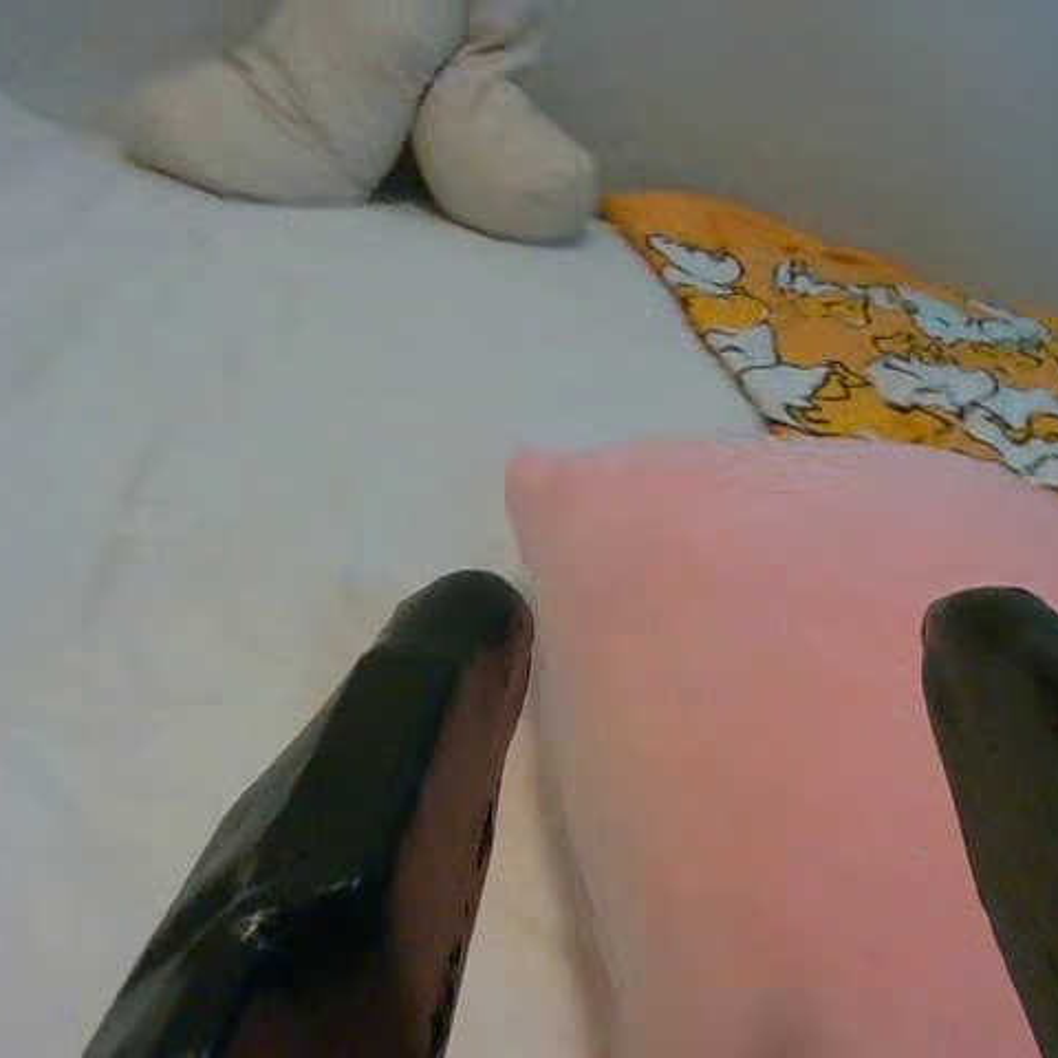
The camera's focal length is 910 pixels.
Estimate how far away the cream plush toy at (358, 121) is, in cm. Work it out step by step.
Actual size ≈ 41.8 cm
Endpoints: (115, 121), (549, 121)
Apparent size = 549 - 115 = 434 px
Depth = focal length · actual size / apparent size = 910 · 41.8 / 434 = 87.6 cm
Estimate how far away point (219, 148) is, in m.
0.846
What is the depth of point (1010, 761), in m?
0.083
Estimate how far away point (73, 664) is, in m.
0.330
